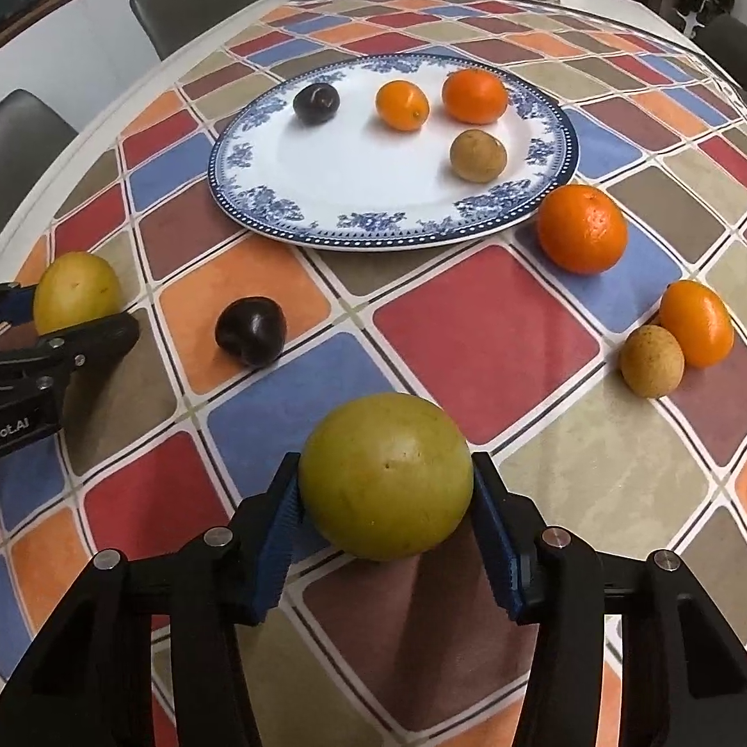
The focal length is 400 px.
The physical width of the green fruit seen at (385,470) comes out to 4.7 centimetres.
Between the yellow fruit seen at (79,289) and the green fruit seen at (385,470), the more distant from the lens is the yellow fruit.
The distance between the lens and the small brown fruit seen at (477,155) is 16.0 centimetres.
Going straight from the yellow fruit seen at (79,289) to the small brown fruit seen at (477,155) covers 18.7 centimetres.
